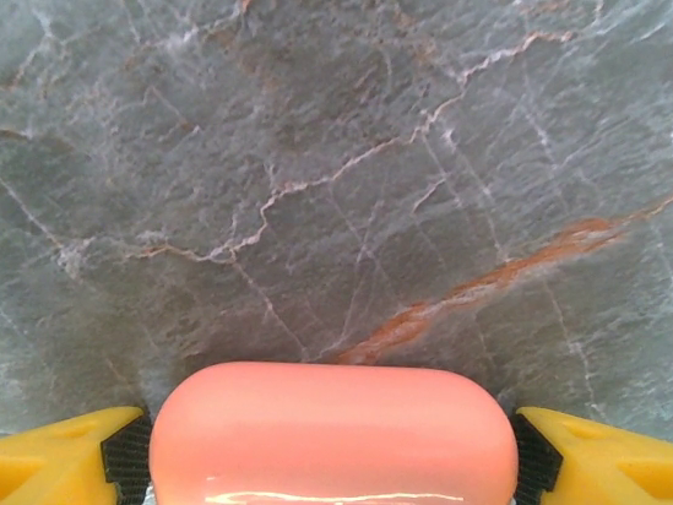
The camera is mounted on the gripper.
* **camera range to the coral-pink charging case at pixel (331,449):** 72 mm
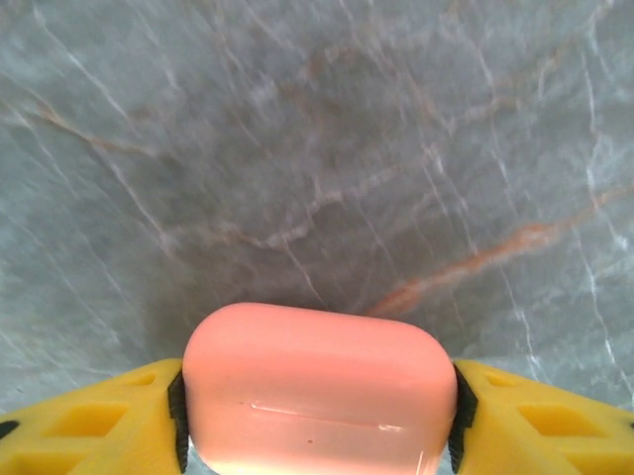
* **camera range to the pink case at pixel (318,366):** 77 mm
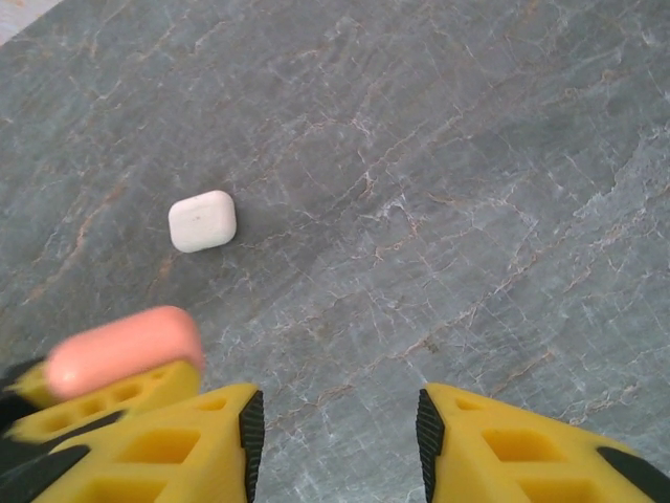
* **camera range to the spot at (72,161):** 417 mm
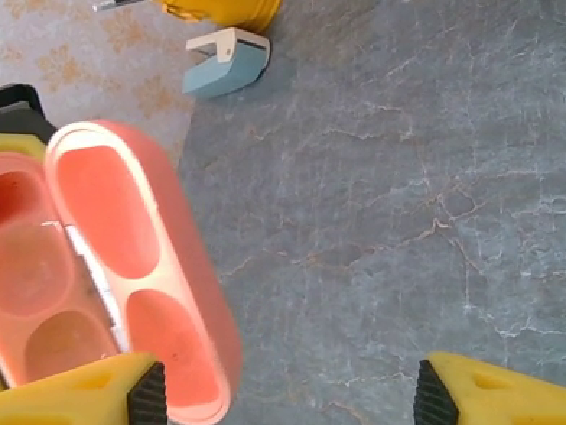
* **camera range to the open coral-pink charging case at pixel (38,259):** 116 mm
